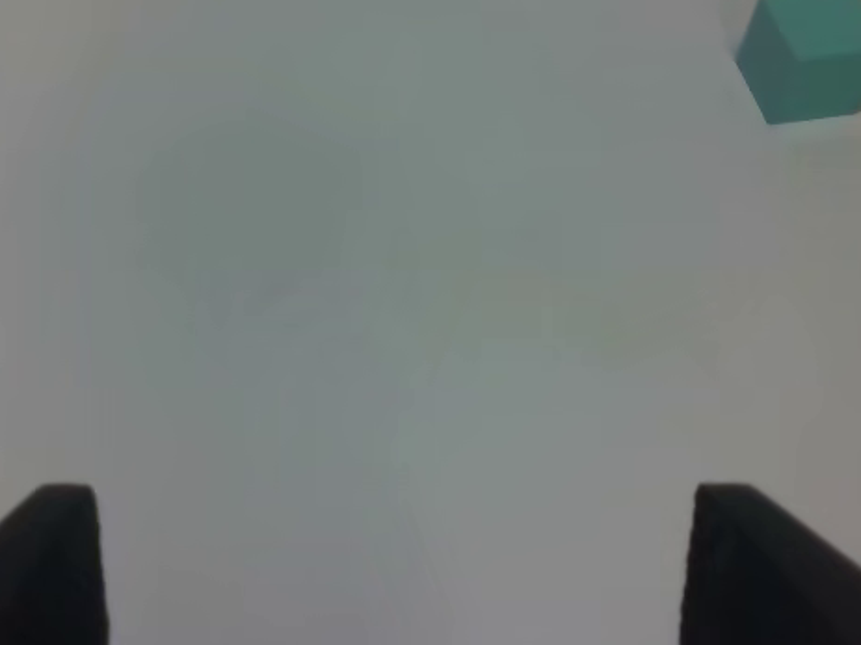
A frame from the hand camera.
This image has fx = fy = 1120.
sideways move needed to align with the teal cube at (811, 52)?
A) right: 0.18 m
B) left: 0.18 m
A)
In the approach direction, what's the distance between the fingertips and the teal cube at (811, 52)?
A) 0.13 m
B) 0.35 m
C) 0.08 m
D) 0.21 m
B)
